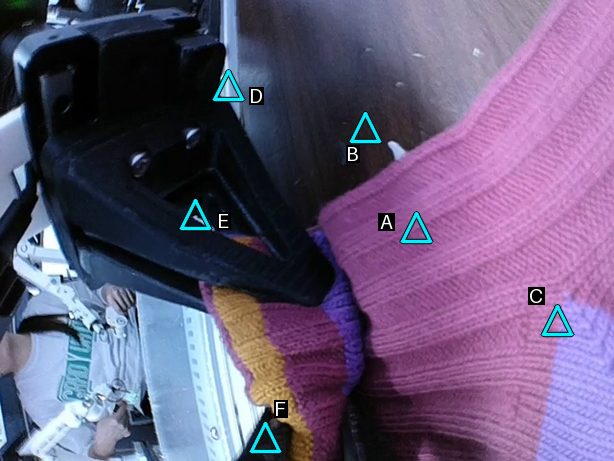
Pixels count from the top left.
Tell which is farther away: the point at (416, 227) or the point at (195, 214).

The point at (195, 214) is deeper.

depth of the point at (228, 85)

Roughly 194 mm.

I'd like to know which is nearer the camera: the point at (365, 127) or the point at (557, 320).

Looks like the point at (557, 320).

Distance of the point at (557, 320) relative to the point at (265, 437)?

Somewhere around 68 mm.

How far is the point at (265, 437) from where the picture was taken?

Maybe 66 mm.

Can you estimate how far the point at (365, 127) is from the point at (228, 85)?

Somewhere around 134 mm.

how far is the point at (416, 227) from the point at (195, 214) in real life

They're about 87 mm apart.

